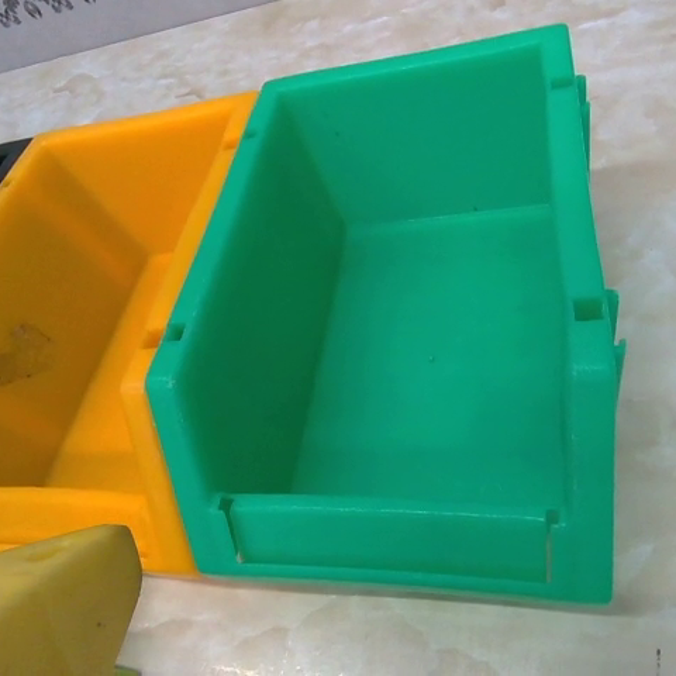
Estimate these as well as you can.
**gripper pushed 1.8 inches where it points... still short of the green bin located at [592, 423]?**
Nope

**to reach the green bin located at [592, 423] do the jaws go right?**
Yep

